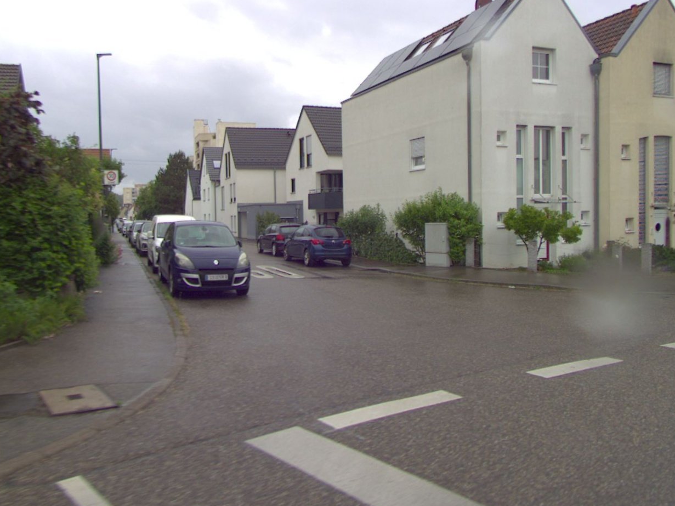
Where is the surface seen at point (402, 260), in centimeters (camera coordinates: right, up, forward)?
(231, -27, 2043)

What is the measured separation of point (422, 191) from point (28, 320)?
17.6 meters

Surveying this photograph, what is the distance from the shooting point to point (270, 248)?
24112 millimetres

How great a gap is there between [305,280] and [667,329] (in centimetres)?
819

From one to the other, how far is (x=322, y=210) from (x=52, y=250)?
101 feet

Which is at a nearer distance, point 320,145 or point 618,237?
point 618,237

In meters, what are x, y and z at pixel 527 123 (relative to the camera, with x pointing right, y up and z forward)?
(6.62, 4.43, 20.11)

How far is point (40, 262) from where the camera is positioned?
7600mm

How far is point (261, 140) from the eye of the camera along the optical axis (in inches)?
1884

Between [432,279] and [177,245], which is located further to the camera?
[432,279]

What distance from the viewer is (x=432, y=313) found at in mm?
10237

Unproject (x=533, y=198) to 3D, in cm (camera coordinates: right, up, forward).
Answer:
(684, 188, 2023)

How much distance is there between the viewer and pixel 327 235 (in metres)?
19.7

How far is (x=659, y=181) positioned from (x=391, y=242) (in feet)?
33.5

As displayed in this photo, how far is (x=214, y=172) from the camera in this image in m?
56.1

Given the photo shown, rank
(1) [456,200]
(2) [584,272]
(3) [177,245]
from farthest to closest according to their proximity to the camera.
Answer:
(1) [456,200] > (2) [584,272] > (3) [177,245]

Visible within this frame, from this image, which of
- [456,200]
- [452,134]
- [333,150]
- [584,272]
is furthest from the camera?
[333,150]

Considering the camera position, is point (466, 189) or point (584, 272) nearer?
point (584, 272)

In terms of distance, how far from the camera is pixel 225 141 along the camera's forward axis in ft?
161

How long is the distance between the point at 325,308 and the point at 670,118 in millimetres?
18313

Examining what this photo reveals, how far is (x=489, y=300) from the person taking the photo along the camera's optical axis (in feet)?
39.4

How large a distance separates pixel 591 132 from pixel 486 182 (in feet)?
17.2

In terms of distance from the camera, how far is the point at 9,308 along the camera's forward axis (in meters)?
6.80
